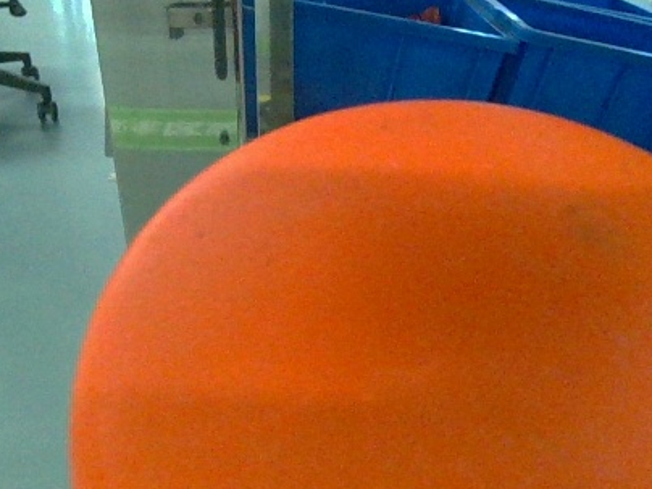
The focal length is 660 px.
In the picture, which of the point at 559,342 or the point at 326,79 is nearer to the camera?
the point at 559,342

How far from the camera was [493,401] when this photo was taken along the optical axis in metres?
0.06

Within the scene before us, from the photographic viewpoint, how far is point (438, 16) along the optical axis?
1.08m

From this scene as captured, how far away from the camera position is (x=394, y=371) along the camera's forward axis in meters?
0.07

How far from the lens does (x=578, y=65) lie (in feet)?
2.74

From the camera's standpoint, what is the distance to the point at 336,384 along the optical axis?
2.56 inches

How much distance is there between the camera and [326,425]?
6.3 cm

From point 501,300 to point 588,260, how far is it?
13mm

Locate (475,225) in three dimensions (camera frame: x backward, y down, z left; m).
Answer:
(-0.075, -0.002, -0.017)

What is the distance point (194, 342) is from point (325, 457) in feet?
0.06

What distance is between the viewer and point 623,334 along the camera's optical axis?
0.07 m

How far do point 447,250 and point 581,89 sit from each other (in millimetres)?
870

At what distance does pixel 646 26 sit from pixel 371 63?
0.62 m

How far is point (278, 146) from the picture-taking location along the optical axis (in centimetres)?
8.7

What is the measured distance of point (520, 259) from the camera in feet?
0.24

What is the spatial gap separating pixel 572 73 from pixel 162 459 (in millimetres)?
880

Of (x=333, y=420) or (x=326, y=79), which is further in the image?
(x=326, y=79)

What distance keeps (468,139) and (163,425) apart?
0.173ft

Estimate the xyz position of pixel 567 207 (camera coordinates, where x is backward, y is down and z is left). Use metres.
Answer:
(-0.078, -0.004, -0.029)

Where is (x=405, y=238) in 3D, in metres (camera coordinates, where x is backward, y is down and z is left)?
(-0.074, -0.001, -0.009)
